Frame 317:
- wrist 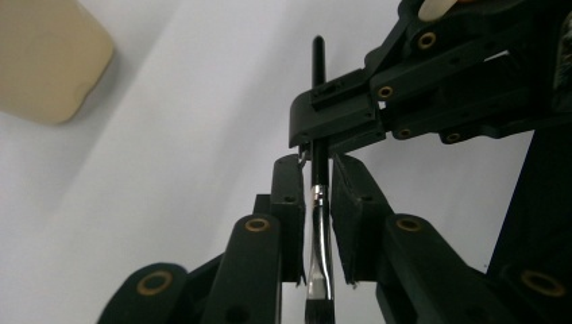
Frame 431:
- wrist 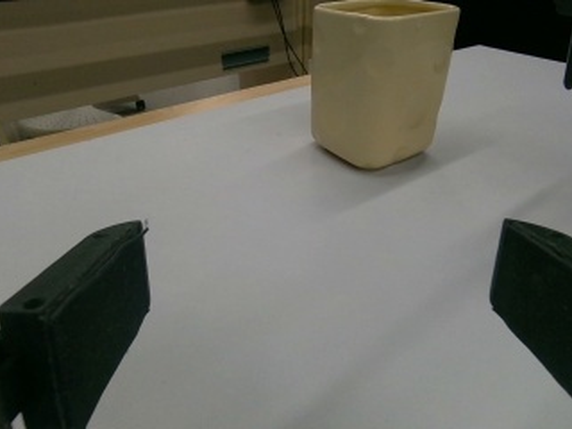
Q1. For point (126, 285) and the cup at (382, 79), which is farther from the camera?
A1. cup at (382, 79)

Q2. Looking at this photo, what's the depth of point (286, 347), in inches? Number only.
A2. 7.0

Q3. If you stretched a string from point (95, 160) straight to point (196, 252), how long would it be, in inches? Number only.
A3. 6.5

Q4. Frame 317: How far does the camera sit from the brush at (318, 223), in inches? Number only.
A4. 3.5

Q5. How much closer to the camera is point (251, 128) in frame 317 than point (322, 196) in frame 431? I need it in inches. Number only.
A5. 2.8

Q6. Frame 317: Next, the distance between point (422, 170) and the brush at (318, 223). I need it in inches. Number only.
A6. 5.4

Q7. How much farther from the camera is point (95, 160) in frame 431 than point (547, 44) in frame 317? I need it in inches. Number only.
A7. 9.2

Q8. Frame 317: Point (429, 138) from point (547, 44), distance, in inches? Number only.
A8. 4.2

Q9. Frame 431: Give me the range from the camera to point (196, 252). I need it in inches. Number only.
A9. 9.1

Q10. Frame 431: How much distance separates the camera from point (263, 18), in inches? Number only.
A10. 58.4

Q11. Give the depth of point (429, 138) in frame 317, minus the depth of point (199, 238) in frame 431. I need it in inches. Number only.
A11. -1.6

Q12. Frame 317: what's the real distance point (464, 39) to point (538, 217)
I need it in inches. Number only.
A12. 6.3

